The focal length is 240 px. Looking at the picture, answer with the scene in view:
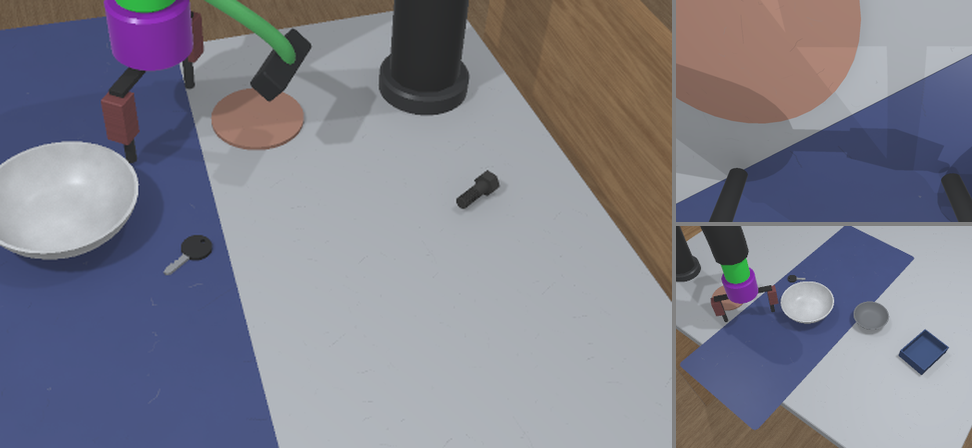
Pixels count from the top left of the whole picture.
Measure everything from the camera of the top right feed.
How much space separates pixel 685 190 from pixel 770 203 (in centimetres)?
5.5

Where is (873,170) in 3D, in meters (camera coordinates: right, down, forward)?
(0.029, 0.035, 0.141)

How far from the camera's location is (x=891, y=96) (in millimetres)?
108

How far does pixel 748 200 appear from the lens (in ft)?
0.537

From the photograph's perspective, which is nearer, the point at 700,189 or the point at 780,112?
the point at 780,112

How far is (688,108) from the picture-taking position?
0.377 ft

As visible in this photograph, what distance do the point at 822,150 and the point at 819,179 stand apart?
27mm

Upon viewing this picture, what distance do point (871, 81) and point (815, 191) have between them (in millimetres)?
86

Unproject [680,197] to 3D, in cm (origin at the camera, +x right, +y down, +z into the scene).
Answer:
(-9.7, 5.8, 16.4)

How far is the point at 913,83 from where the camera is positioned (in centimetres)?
10.4

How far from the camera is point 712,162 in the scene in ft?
0.458

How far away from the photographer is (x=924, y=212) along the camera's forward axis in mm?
168

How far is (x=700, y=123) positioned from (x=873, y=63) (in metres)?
0.088

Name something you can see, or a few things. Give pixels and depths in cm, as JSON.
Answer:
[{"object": "coaster", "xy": [763, 55], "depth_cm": 9.3}]

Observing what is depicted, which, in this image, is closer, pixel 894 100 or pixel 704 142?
pixel 894 100

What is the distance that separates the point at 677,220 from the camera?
18.3 centimetres

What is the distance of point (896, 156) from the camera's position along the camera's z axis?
0.132 m

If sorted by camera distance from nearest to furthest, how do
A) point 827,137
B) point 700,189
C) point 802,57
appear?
point 802,57 → point 827,137 → point 700,189
